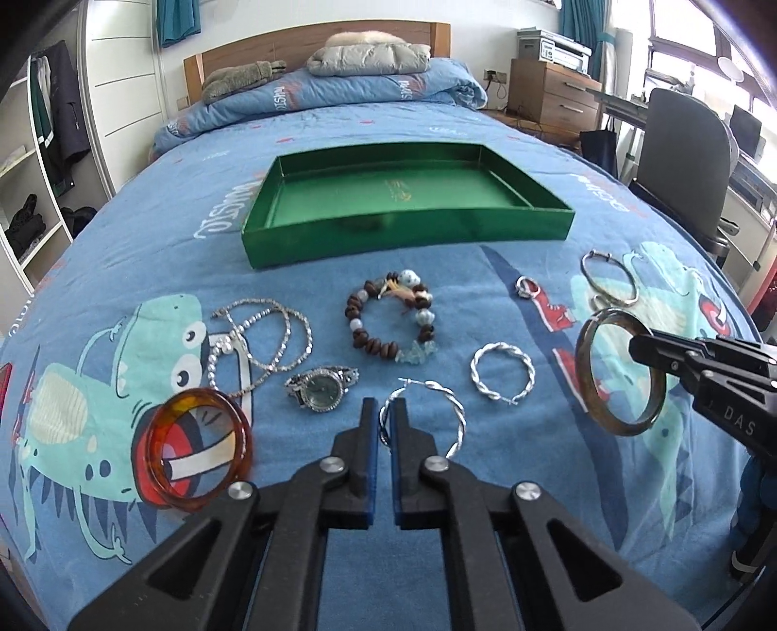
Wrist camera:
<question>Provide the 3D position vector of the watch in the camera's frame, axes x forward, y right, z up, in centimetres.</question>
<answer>[15.7, -3.5, -3.4]</answer>
